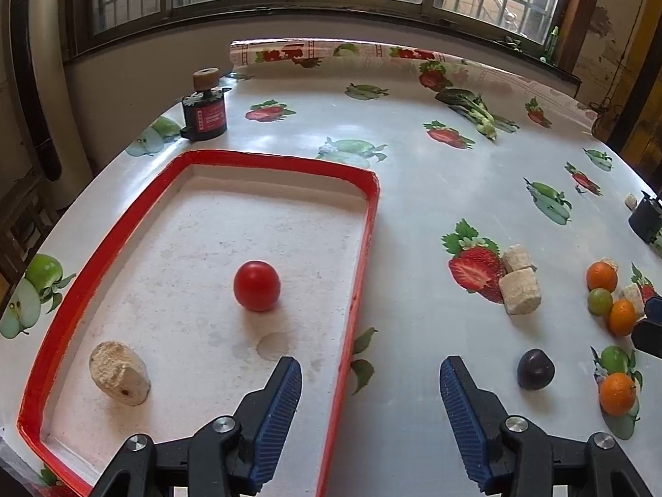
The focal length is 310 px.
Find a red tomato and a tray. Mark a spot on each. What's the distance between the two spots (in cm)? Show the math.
Red tomato: pixel (257, 284), depth ≈ 18.0 cm
Tray: pixel (155, 289), depth ≈ 19.5 cm
Difference across the image ≈ 9.2 cm
Depth difference = 19.5 - 18.0 = 1.5 cm
Straight-line distance = sqrt(difference across the image^2 + depth difference^2) = sqrt(9.2^2 + 1.5^2) = 9.3 cm
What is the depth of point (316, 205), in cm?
27.3
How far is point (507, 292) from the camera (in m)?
0.231
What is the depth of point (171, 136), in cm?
32.6
